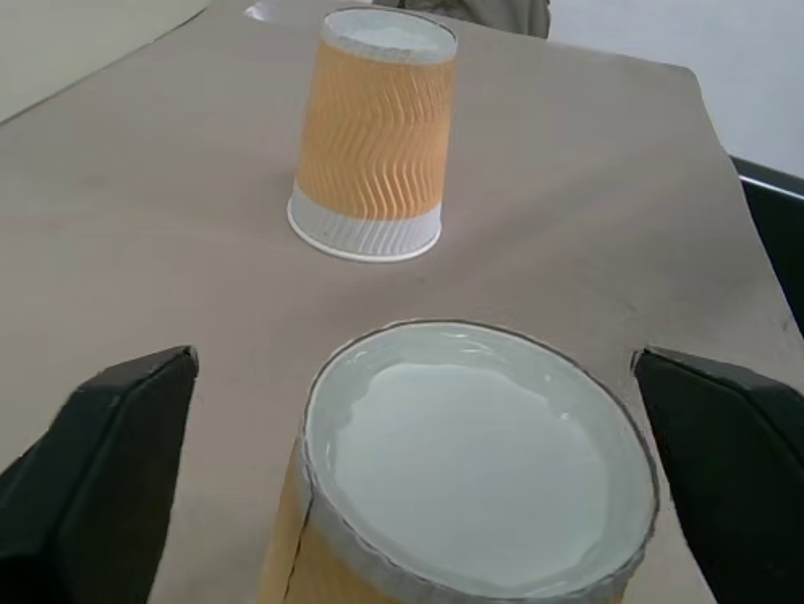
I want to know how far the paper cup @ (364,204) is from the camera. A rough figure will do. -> 26 centimetres
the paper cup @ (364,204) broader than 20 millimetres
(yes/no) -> yes
